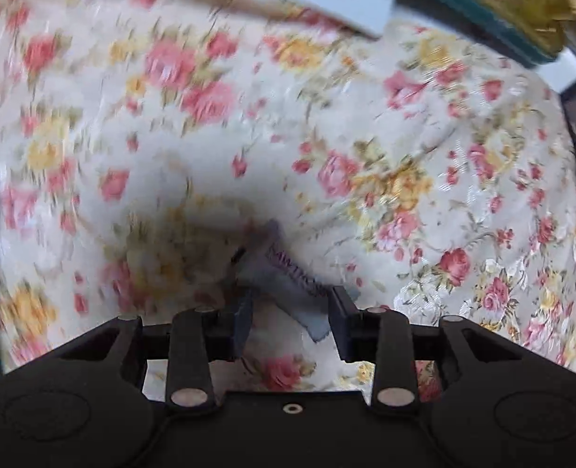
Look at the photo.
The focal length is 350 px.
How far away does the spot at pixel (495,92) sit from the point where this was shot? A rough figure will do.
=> About 180 mm.
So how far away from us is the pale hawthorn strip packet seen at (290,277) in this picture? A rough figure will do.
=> About 178 mm.
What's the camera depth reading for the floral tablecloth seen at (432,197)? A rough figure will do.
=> About 193 mm.
